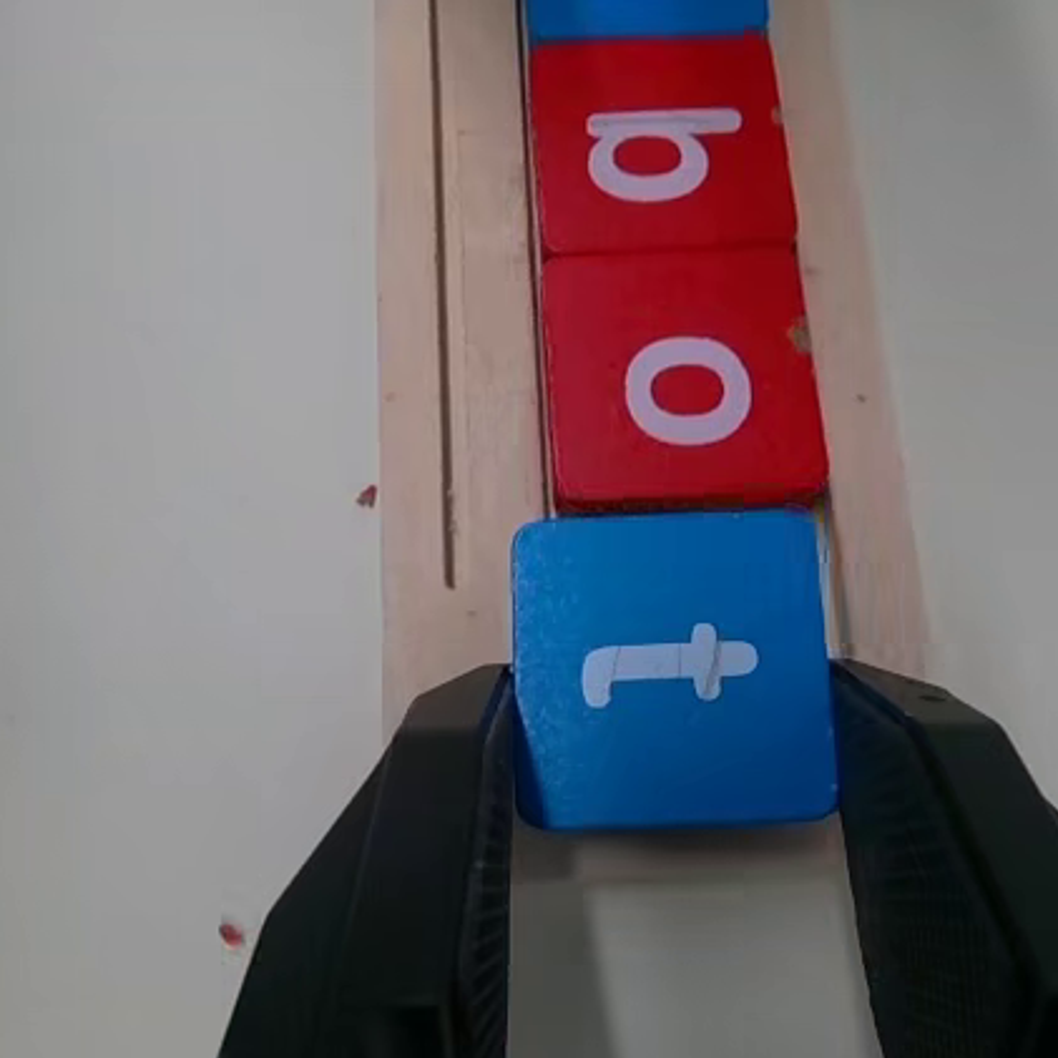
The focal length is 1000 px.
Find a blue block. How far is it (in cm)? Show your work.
Location: (669, 629)
Endpoints: (515, 674), (826, 666)
Size in the image = sqrt((826 - 515)^2 + (674 - 666)^2) = 311 px
True size ≈ 2.9 cm
Depth = focal length * true size / size in the image = 1000 * 2.9 / 311 = 9.3 cm
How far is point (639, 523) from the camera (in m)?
0.101
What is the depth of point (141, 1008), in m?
0.104
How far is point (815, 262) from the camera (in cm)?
12.3
